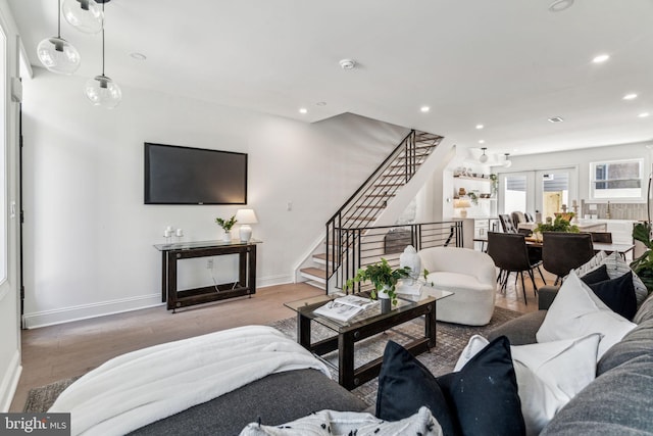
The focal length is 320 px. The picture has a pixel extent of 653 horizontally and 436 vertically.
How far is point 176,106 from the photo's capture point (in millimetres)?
4059

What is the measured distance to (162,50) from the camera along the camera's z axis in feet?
9.39

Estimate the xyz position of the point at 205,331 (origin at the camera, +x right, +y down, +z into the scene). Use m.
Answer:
(-1.24, 1.17, 3.26)

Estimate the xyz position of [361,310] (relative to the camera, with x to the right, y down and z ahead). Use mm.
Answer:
(259, 682, 2328)

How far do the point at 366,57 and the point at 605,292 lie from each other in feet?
8.33

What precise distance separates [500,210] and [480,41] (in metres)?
7.80

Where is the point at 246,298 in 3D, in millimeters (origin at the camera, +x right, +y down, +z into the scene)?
(-1101, 1108, 4355)

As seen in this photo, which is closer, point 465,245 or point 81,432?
point 81,432

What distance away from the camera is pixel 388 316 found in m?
2.30

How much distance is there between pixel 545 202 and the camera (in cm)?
851

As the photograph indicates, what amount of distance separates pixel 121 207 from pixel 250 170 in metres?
1.73

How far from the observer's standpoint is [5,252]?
2.25 metres

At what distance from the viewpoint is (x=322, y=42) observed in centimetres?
268

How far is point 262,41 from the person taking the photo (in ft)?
8.76

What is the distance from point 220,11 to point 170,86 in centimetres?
181

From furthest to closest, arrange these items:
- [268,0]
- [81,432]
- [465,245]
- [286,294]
1. [465,245]
2. [286,294]
3. [268,0]
4. [81,432]

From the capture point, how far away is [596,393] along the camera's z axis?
693 millimetres

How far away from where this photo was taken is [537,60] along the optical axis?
3.00 metres

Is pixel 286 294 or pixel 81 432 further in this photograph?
pixel 286 294

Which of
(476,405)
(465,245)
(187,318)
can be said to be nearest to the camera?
(476,405)

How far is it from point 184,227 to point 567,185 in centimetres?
902

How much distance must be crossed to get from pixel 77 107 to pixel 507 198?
32.4 feet

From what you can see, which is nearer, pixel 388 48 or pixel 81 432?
pixel 81 432
